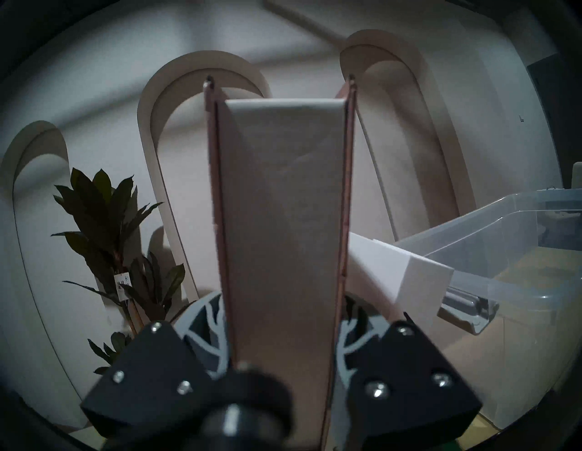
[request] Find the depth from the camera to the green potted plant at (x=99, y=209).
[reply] 86.2 centimetres.
